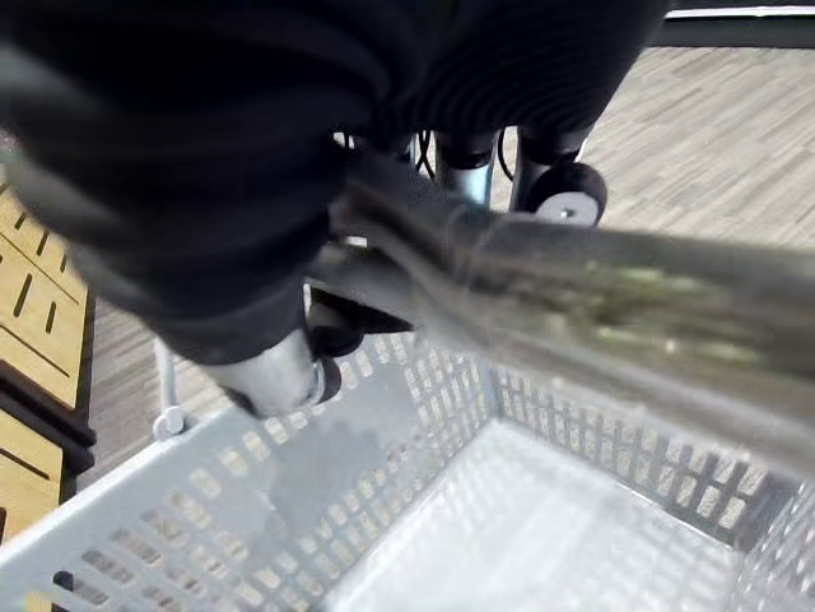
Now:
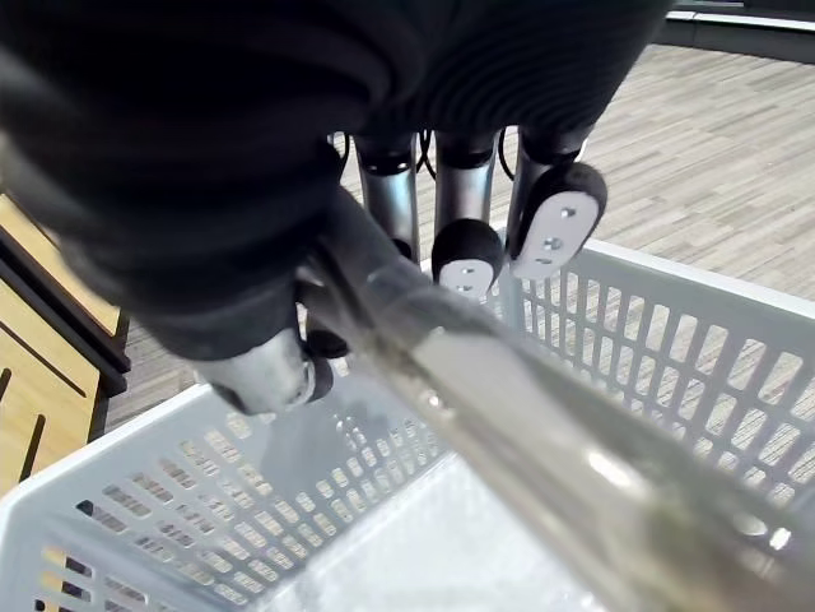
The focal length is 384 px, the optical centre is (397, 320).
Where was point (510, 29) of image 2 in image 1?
on the gripper
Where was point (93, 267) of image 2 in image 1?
on the gripper
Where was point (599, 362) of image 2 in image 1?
hidden
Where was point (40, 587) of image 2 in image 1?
out of view
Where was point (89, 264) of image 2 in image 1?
on the gripper
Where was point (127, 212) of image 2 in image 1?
on the gripper
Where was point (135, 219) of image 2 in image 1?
on the gripper
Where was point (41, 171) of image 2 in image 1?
on the gripper
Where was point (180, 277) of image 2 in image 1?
on the gripper
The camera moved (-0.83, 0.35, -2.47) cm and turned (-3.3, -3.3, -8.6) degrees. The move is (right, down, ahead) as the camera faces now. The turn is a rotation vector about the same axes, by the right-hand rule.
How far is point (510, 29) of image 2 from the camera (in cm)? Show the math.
In image 1: it moves with the camera, so can't triangulate
Estimated depth ~ 5.5 cm
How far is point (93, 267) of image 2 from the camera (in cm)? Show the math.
In image 1: it moves with the camera, so can't triangulate
Estimated depth ~ 6.2 cm
